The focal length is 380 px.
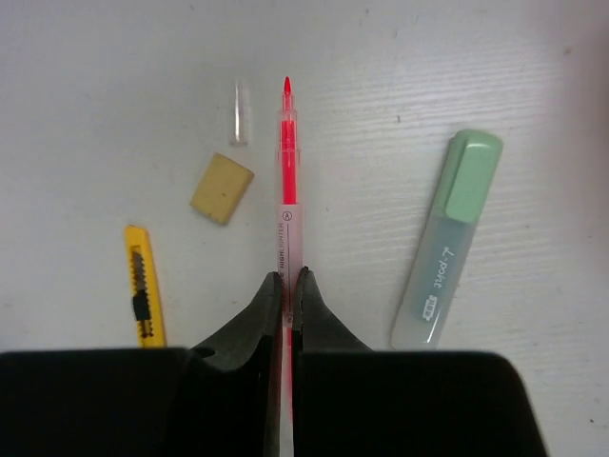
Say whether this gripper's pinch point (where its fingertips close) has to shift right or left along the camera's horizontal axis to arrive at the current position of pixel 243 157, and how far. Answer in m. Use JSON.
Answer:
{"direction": "left", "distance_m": 0.030}

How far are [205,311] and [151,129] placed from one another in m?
0.11

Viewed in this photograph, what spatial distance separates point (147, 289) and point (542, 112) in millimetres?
234

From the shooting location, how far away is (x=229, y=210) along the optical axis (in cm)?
20.3

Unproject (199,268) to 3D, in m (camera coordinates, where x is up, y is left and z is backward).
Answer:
(-0.022, 0.062, -0.218)

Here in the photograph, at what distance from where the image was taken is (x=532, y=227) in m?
0.19

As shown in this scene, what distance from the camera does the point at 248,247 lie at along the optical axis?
0.21 m

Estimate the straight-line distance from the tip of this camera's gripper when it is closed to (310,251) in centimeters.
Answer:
6.0

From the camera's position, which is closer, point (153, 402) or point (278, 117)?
point (153, 402)

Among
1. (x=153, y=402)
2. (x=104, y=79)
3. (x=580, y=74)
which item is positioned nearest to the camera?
(x=153, y=402)

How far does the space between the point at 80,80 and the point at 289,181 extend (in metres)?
0.17

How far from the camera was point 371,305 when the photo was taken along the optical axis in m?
0.21

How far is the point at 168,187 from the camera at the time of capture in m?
0.22

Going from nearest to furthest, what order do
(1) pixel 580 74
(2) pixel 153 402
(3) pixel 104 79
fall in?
(2) pixel 153 402
(1) pixel 580 74
(3) pixel 104 79

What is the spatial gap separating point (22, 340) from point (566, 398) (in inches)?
12.67

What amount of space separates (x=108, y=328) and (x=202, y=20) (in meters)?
0.19

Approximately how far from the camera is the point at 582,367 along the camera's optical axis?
0.19m

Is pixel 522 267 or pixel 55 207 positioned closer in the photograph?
pixel 522 267

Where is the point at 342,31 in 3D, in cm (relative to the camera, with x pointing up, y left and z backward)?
(10.5, -1.9, -19.8)

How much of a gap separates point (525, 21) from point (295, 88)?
4.72 inches

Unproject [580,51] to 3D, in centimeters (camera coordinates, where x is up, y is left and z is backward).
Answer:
(8.8, -13.5, -18.3)

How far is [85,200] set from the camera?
0.23m

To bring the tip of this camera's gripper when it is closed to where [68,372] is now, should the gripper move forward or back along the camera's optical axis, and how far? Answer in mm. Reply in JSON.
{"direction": "back", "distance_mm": 116}

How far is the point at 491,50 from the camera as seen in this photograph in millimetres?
189

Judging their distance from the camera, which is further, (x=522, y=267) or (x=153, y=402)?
(x=522, y=267)

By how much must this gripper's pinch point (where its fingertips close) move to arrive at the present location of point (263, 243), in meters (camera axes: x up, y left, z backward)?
(0.012, 0.019, -0.063)

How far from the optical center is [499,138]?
0.18 metres
